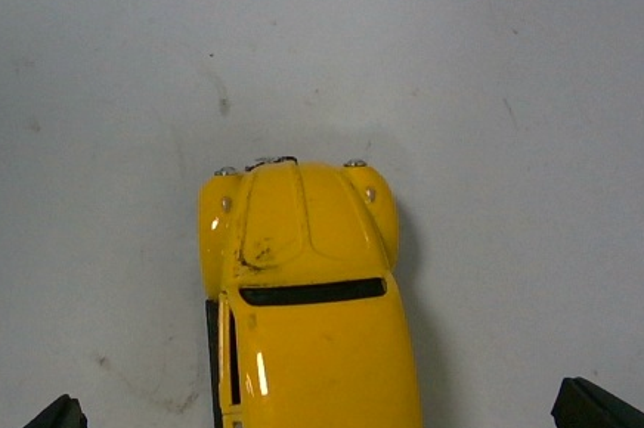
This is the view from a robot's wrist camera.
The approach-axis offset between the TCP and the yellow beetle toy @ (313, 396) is 0.3 inches.
